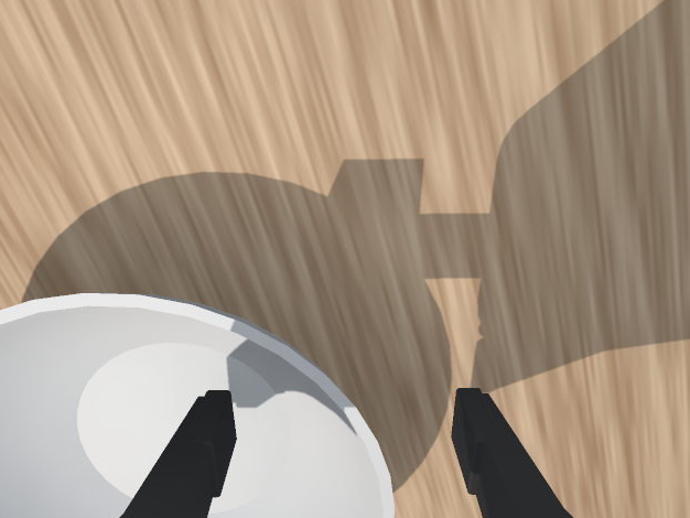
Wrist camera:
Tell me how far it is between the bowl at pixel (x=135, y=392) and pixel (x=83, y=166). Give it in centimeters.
About 6.8 cm apart.
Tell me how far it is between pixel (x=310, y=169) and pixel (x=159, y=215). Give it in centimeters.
About 4.3 cm apart.
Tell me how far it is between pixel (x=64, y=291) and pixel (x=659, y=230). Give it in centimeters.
About 17.0 cm apart.
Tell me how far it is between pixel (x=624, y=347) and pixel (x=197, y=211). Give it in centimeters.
About 13.4 cm apart.
